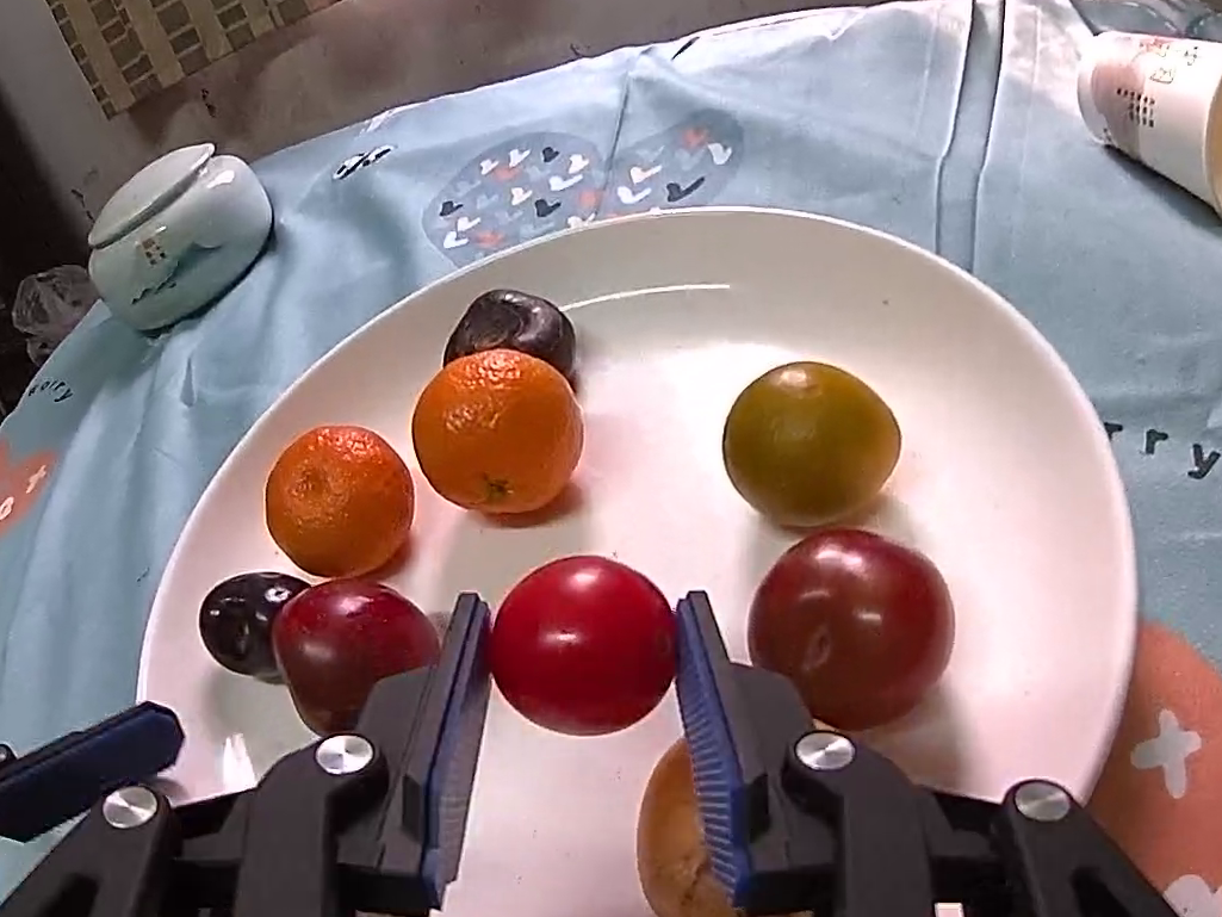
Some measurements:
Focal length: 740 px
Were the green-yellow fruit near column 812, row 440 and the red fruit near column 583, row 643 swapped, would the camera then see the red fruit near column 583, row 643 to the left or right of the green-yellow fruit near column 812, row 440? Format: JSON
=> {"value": "right"}
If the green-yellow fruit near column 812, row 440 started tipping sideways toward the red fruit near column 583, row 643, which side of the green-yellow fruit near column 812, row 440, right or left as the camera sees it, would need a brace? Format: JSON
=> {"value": "left"}
